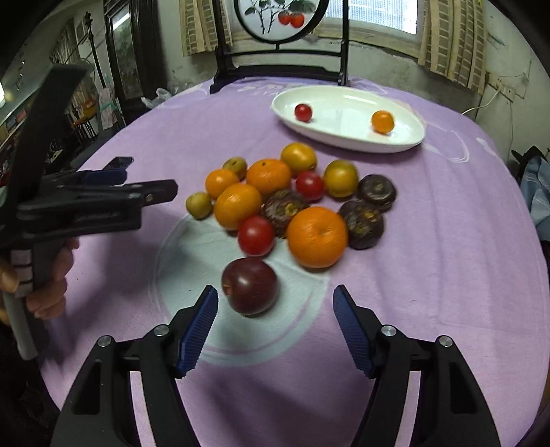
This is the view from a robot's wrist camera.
Q1. is the spot at pixel (315, 272) further away than 96 mm from cam
Yes or no?
A1. yes

Q2. is the spot at pixel (417, 218) further away than 90 mm from cam
Yes or no?
A2. yes

Q3. is the spot at pixel (282, 183) further away than 80 mm from cam
Yes or no?
A3. yes

